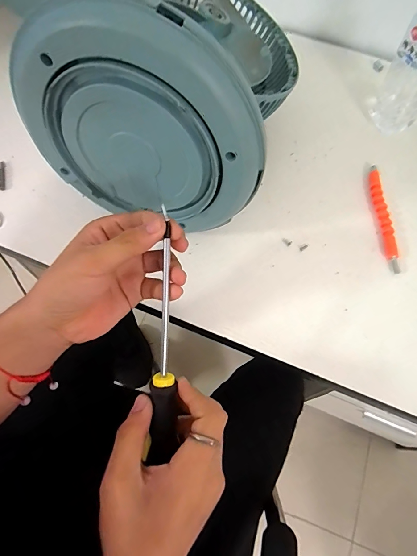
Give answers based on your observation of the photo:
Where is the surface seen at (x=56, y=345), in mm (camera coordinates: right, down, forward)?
(-125, 55, 295)

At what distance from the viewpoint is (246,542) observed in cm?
49.8

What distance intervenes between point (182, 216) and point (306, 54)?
1.468ft

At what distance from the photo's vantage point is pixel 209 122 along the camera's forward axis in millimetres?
280

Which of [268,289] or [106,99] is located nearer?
[106,99]

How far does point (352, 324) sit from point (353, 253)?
9.5cm

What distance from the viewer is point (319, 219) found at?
0.451 m

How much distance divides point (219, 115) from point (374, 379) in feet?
1.021

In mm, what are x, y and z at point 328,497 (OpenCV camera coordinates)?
(333, 602, 932)

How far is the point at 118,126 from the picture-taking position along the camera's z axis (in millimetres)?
309

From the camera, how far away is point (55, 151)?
0.360 m

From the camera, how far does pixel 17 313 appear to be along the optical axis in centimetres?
27.9

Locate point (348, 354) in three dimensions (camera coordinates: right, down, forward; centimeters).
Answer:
(15.9, 8.6, 37.4)

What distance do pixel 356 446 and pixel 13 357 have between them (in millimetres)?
992

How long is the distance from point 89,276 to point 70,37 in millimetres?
179

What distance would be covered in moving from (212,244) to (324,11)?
0.484m

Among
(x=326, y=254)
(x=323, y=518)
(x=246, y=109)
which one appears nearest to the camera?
(x=246, y=109)

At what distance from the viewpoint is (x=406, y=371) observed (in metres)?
0.366

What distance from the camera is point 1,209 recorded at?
466 mm

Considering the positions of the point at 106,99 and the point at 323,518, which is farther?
the point at 323,518

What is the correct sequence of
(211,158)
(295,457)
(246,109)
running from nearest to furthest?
(246,109)
(211,158)
(295,457)

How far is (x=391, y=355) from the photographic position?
0.372 meters

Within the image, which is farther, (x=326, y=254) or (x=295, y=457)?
(x=295, y=457)
